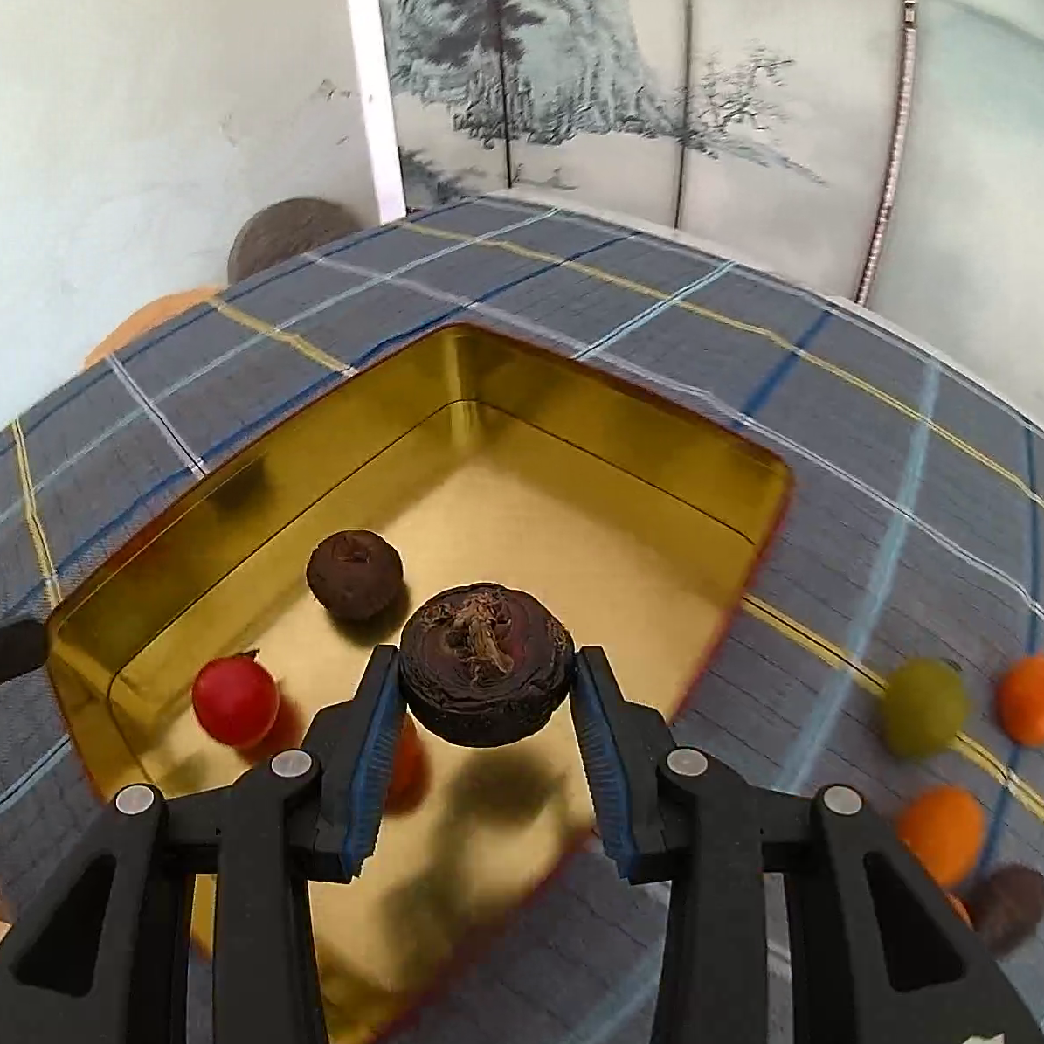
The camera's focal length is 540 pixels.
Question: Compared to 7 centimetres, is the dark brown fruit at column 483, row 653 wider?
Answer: no

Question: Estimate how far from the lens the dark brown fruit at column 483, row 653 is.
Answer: 10.6 centimetres

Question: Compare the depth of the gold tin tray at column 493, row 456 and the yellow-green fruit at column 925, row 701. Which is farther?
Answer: the gold tin tray

